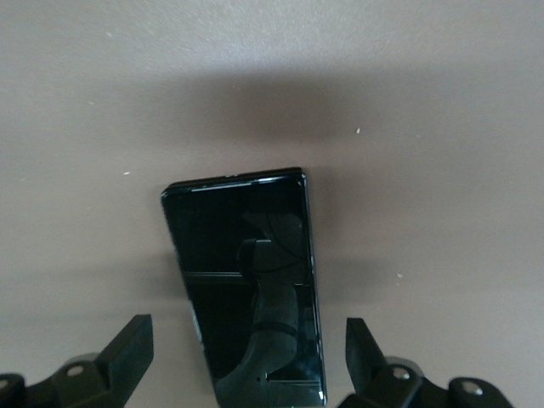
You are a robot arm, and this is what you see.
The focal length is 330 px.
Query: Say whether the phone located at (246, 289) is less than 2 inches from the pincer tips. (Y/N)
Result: Y.
